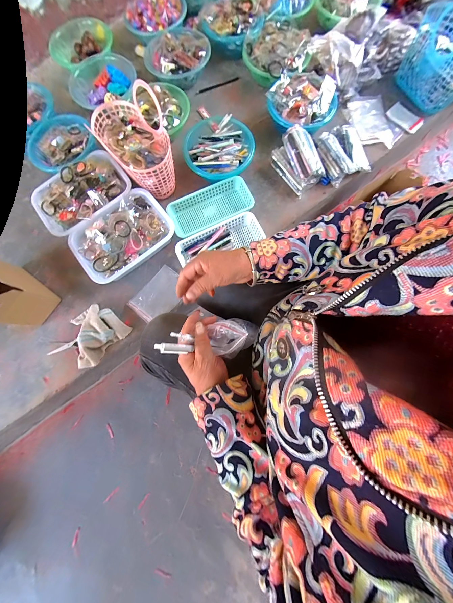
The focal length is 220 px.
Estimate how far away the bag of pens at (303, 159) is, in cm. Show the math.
Endpoints: (291, 127), (313, 183)
True size ≈ 19.3 cm
Size in the image = √((313 − 291)² + (183 − 127)²) = 60 px
Depth = focal length × true size ÷ size in the image = 220 × 19.3 ÷ 60 = 70.8 cm
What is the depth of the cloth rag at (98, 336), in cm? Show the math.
Endpoints: (78, 368), (125, 323)
True size ≈ 19.0 cm
Size in the image = √((125 − 78)² + (368 − 323)²) = 65 px
Depth = focal length × true size ÷ size in the image = 220 × 19.0 ÷ 65 = 64.3 cm
